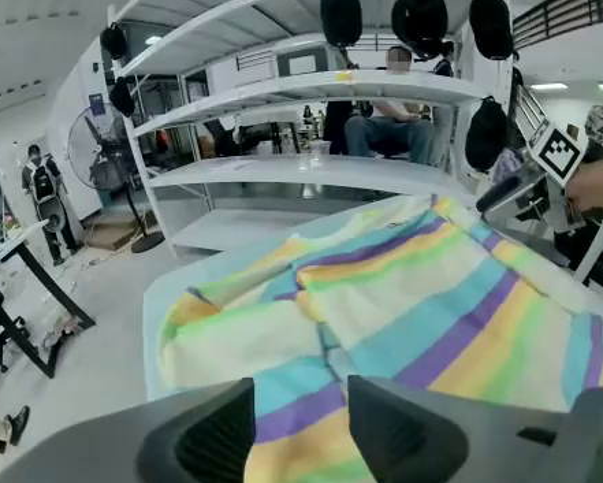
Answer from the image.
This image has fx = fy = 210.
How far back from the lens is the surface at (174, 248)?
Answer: 61.1 in
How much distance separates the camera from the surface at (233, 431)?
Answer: 2.8 in
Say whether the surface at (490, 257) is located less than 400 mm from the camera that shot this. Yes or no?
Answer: yes
